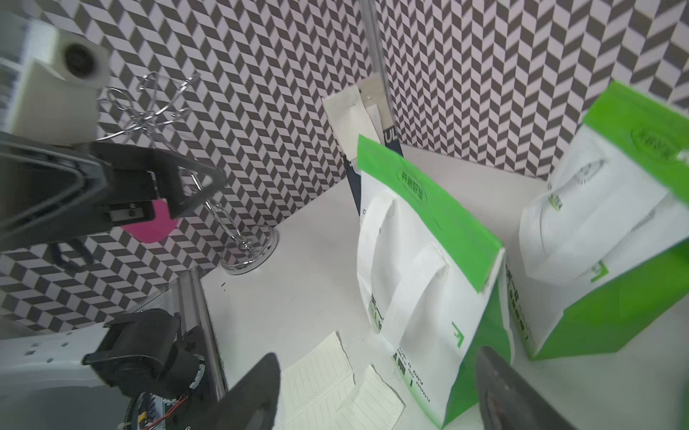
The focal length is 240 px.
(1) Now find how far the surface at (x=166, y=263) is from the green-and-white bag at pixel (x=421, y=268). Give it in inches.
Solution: about 26 in
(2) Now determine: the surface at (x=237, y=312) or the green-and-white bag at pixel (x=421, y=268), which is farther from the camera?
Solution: the surface at (x=237, y=312)
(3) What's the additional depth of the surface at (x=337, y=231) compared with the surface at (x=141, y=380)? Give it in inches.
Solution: about 11 in
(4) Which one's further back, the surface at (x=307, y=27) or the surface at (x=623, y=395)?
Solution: the surface at (x=307, y=27)
